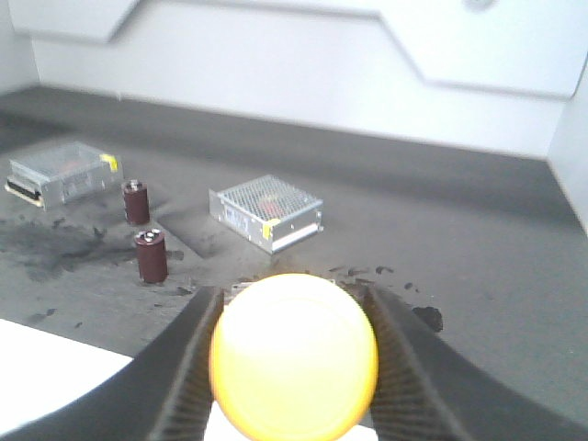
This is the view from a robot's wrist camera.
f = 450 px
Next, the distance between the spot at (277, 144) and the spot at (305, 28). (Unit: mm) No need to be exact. About 251 mm
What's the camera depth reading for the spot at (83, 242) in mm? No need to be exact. About 557 mm
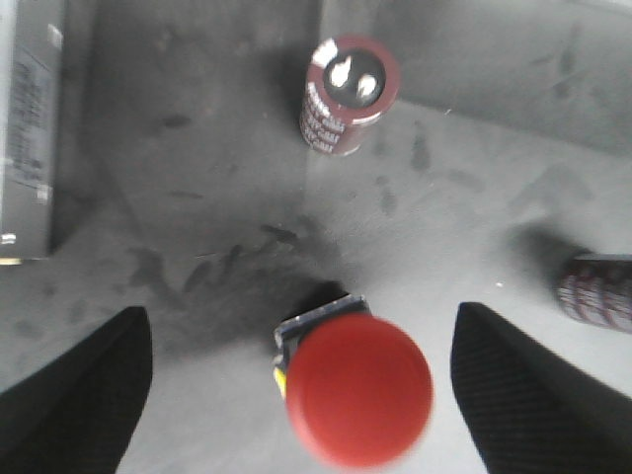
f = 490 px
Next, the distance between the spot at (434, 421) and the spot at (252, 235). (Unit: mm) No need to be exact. About 108 mm
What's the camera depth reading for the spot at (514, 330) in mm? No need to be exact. About 105 mm
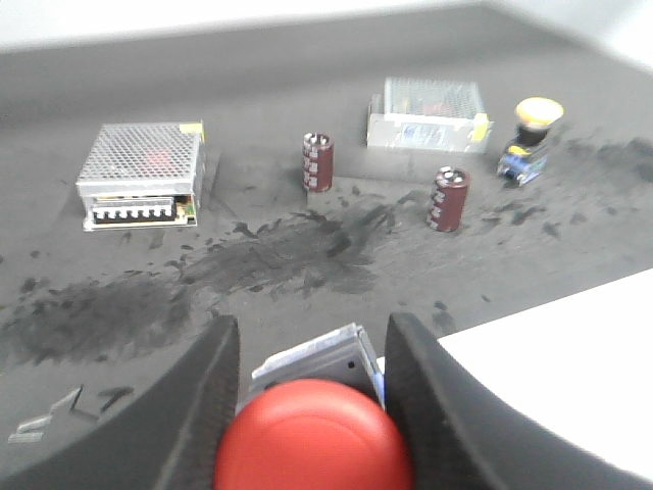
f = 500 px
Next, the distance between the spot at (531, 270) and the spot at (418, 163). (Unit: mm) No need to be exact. About 178 mm
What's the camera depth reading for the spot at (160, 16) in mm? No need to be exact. About 853 mm
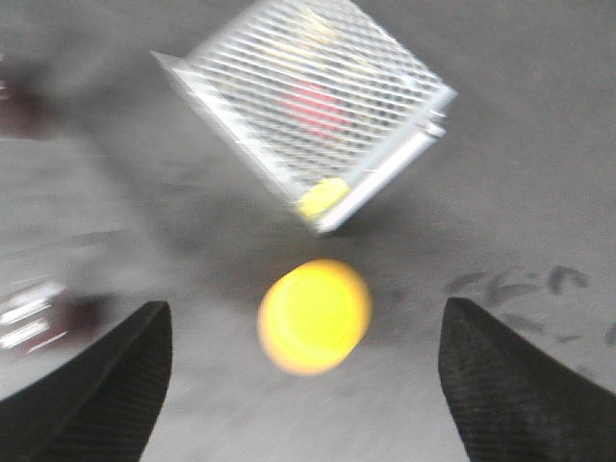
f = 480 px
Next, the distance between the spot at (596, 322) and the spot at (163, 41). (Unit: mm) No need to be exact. About 293 mm
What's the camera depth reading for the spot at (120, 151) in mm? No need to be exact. About 274 mm
